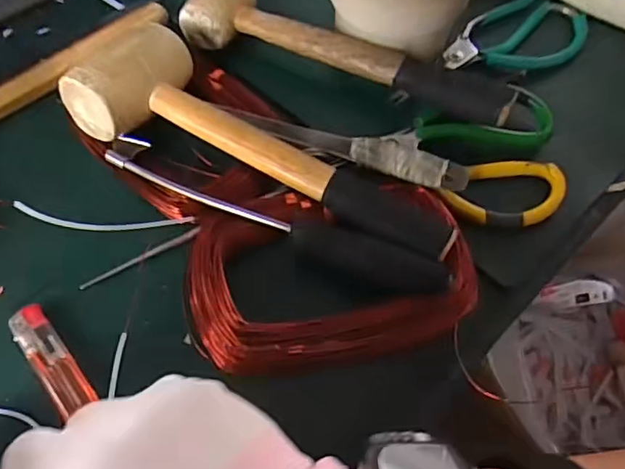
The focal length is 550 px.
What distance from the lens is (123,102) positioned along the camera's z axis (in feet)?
1.241

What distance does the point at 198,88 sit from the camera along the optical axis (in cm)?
42.6

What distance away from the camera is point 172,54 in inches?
16.06

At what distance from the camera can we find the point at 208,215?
1.199 feet

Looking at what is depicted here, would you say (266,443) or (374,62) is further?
(374,62)

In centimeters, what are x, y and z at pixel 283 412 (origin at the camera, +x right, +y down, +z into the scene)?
(-1.8, 11.1, 33.8)

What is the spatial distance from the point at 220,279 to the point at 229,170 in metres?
0.095

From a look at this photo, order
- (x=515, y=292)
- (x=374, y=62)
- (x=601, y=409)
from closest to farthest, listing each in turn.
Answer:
(x=515, y=292), (x=374, y=62), (x=601, y=409)

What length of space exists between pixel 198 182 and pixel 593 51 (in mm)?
337

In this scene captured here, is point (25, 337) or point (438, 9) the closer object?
point (25, 337)

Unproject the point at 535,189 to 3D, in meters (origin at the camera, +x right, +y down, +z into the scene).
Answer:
(0.154, -0.031, 0.394)

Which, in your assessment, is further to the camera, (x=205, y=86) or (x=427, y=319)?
(x=205, y=86)

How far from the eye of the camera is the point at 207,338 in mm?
336

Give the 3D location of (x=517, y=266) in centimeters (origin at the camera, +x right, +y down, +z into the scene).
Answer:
(13.6, 2.2, 37.3)

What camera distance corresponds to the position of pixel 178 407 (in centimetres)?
17.8

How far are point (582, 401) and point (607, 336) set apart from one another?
136 millimetres

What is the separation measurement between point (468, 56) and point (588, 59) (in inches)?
3.87

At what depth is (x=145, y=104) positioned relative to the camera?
393 millimetres

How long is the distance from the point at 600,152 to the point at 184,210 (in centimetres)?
30.7

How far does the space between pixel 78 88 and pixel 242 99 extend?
12.2 cm

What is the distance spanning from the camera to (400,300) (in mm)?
345

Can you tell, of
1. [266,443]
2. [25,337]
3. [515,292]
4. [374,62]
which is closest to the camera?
[266,443]

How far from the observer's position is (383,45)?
1.361 ft
